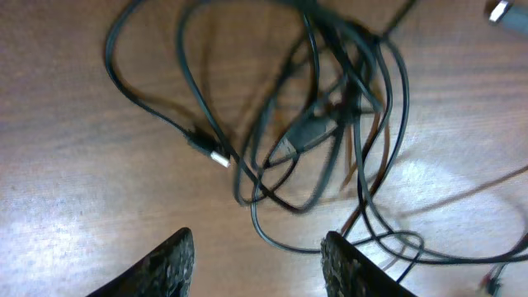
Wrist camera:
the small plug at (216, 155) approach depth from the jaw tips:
8 cm
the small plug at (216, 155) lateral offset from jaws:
3 cm to the left
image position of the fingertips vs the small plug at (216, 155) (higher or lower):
lower
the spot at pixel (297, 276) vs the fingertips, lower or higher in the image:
lower
